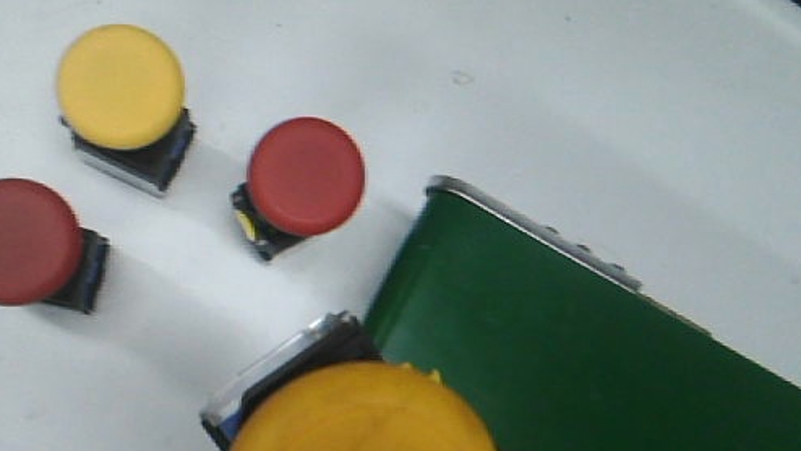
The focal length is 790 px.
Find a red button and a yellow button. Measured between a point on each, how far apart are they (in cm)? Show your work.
Red button: pixel (12, 232), depth ≈ 23.6 cm
Yellow button: pixel (120, 77), depth ≈ 24.4 cm
Offset in the image plane ≈ 5.7 cm
Depth offset = 24.4 - 23.6 = 0.8 cm
Distance = √(offset in the image plane² + depth offset²) = √(5.7² + 0.8²) = 5.8 cm
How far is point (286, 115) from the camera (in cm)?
32.8
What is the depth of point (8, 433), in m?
0.303
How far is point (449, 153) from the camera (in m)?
0.340
